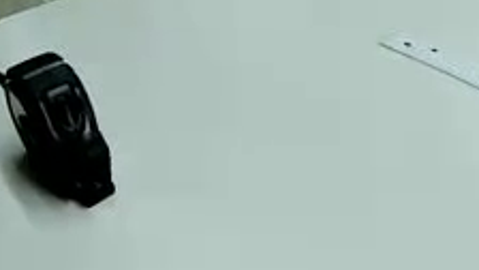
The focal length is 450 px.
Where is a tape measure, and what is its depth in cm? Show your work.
Position in the image: (58, 125)
Opposite edges: (22, 61), (98, 198)
Apparent size = sqrt((98 - 22)**2 + (198 - 61)**2) = 157 px
Physical size ~ 10.8 cm
Depth = focal length * physical size / apparent size = 450 * 10.8 / 157 = 31.0 cm
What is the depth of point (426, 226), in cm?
26.4
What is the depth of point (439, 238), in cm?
25.4
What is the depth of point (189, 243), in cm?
27.4
